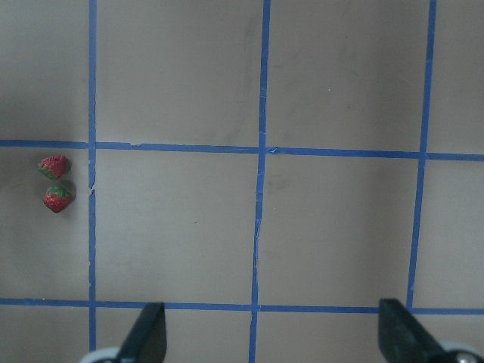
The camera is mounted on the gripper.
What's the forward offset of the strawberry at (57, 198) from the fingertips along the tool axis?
319 millimeters
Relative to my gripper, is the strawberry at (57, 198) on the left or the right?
Left
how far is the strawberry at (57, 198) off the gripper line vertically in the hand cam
Up: 3 millimeters
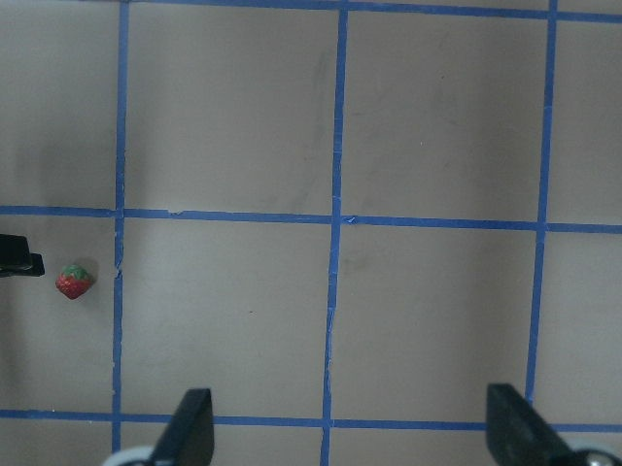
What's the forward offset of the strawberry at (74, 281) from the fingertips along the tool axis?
316 millimeters
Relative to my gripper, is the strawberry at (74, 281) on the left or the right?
Left
